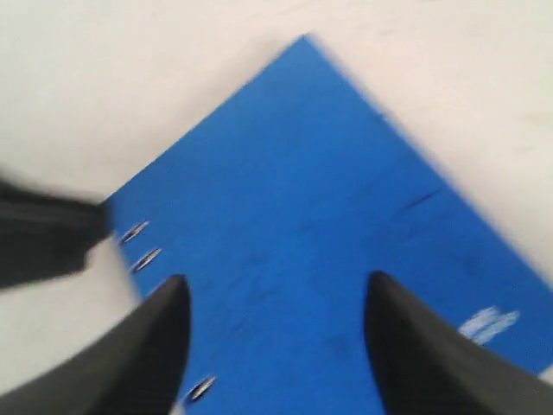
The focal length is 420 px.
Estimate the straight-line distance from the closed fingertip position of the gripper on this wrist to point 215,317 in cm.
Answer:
8.9

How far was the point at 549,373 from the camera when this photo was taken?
154mm

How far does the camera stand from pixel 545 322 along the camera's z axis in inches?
5.94

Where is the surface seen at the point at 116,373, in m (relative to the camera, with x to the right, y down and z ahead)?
(-0.026, 0.031, 0.072)

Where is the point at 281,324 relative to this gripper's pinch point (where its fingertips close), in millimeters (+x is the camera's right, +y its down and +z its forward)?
(1, 25, 66)

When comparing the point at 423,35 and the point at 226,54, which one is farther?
the point at 226,54

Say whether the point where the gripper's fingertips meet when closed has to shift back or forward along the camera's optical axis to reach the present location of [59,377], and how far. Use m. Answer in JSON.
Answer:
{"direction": "back", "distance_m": 0.049}

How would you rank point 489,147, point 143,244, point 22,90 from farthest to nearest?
point 22,90 → point 143,244 → point 489,147

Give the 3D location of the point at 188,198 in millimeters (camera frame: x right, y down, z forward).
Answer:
(-46, 4, 228)

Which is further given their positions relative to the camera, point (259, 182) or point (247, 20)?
point (247, 20)

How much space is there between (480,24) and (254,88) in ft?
0.378

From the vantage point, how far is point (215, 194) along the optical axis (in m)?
0.222

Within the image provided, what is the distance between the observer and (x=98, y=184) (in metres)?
0.289

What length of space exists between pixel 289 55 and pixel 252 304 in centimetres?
13.1

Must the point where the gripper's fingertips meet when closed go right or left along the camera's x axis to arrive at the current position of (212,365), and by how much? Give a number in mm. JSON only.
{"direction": "left", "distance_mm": 30}

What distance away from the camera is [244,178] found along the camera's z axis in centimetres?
21.7

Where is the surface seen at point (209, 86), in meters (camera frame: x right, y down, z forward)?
(-0.042, -0.066, 0.270)

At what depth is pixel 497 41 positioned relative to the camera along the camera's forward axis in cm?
19.9

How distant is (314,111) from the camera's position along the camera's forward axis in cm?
21.2

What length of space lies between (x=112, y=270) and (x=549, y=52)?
256 mm

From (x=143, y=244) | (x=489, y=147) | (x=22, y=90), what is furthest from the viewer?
(x=22, y=90)

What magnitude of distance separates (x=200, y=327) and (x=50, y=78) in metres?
0.260

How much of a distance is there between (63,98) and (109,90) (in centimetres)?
4.9

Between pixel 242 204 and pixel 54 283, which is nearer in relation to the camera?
pixel 242 204

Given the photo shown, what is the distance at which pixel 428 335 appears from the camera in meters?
0.083

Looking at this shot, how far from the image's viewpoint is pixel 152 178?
24.4cm

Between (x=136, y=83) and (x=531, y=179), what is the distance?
249 millimetres
